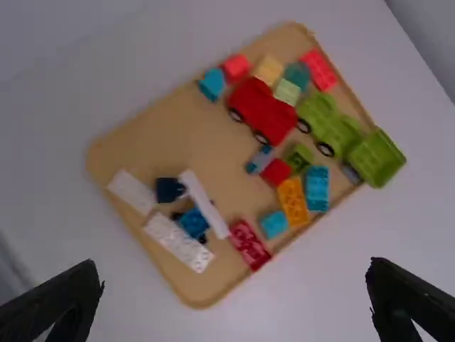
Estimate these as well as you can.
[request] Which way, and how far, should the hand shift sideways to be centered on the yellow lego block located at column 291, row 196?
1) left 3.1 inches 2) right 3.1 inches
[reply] 2
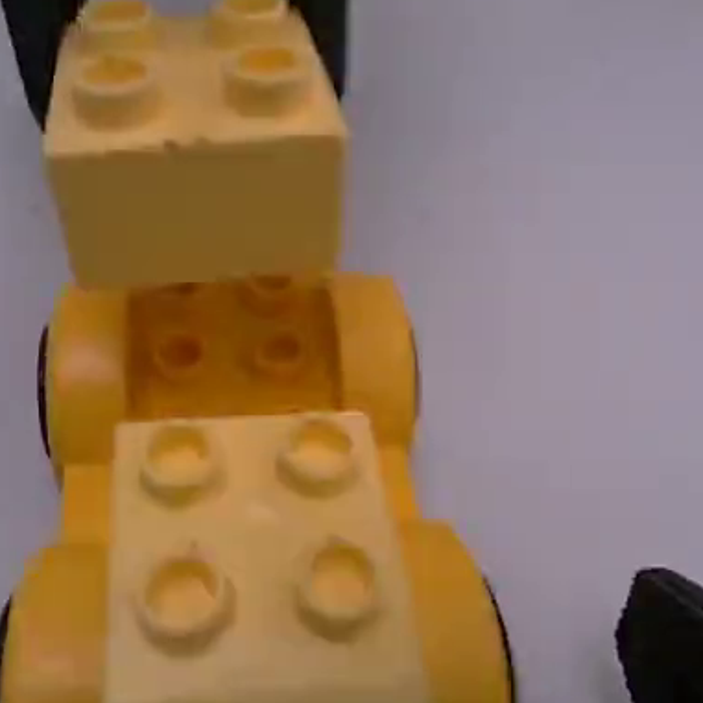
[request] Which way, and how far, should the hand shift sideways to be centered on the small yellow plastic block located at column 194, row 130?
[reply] Left 0.4 inches
